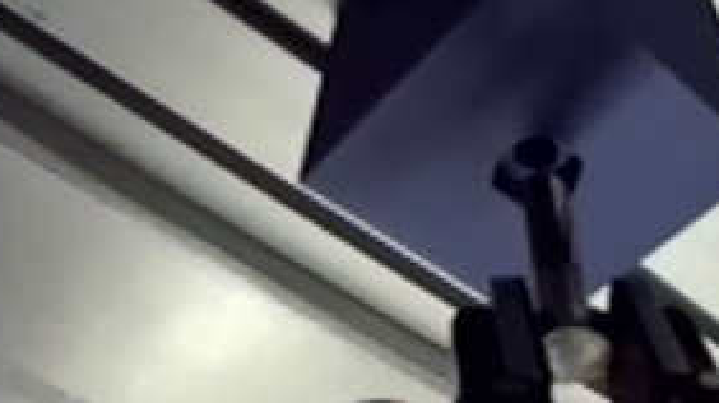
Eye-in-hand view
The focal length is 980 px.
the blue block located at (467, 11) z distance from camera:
18.5 cm
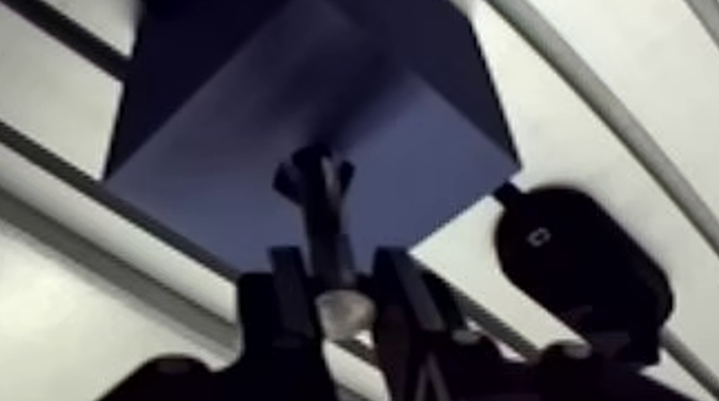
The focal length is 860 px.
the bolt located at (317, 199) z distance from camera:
18.9 cm
